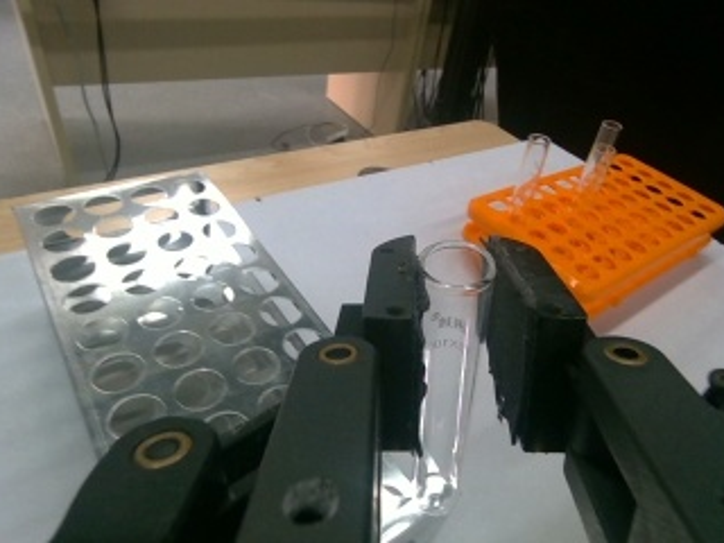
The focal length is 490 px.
| point (5, 148) depth beyond point (315, 369) | 1.62 metres. |
| point (397, 55) observed depth | 1.70 metres. |
| point (114, 433) → point (23, 118) length | 2.11 metres. |
| point (211, 381) distance to camera | 0.20 metres. |
